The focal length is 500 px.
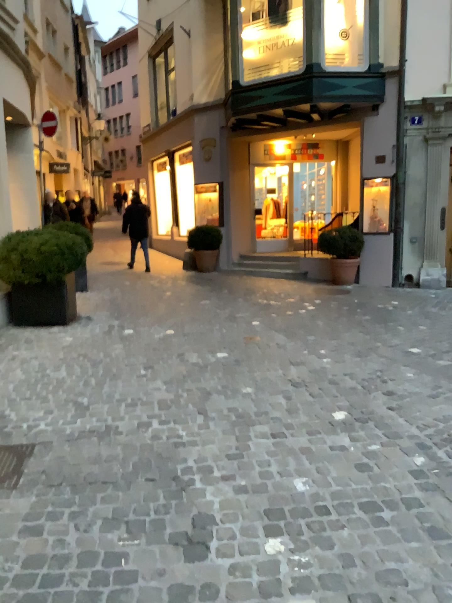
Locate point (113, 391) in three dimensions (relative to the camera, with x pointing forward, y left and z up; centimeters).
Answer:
(369, 82, -71)

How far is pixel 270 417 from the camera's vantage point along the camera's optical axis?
325 centimetres

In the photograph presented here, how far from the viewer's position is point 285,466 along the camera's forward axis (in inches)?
103

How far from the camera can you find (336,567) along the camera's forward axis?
1.87 meters

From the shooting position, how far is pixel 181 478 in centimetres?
250

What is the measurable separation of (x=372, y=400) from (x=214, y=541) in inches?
72.8

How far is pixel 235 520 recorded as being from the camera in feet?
7.07

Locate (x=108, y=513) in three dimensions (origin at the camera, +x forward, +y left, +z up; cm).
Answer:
(220, 51, -96)

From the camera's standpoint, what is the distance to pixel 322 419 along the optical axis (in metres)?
3.20

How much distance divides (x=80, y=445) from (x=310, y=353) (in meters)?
2.45

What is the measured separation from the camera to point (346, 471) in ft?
8.36

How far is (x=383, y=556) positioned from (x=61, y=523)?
1324 millimetres

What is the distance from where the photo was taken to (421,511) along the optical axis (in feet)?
7.23

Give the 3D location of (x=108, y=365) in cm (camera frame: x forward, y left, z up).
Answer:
(428, 100, -60)

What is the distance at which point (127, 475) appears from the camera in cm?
252

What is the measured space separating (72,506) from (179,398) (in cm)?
139
